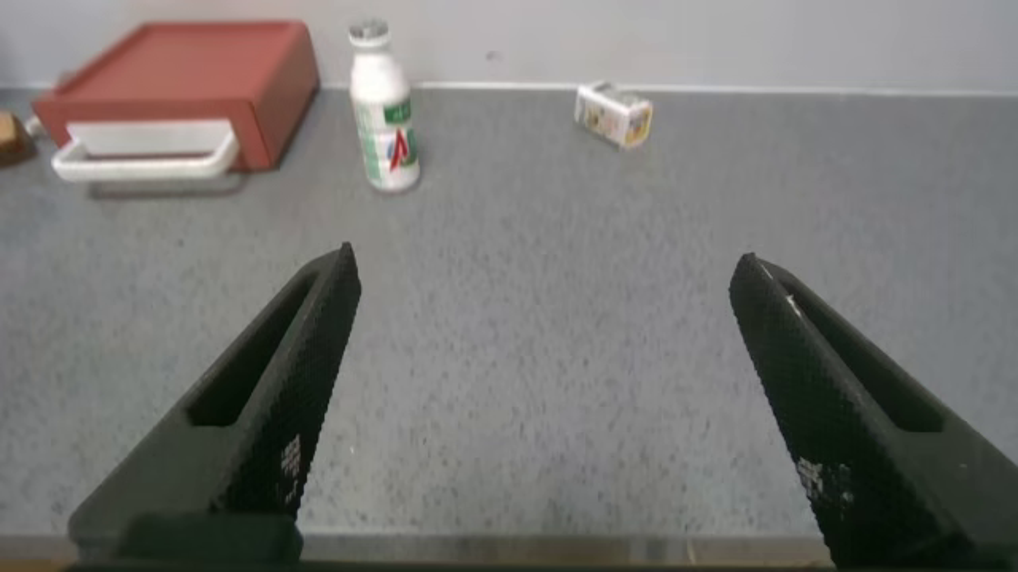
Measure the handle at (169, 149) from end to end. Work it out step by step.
True size ≈ 15.9 cm
Edges: (56, 153), (239, 148)
Size in the image = √((239 - 56)² + (153 - 148)²) = 183 px
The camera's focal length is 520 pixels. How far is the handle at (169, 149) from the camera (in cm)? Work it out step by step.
Depth = focal length × true size / size in the image = 520 × 15.9 / 183 = 45.2 cm
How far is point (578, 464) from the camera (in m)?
0.299
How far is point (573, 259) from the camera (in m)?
0.427
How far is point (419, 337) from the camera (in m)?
0.368
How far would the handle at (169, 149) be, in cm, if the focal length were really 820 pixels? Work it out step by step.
Depth = focal length × true size / size in the image = 820 × 15.9 / 183 = 71.2 cm
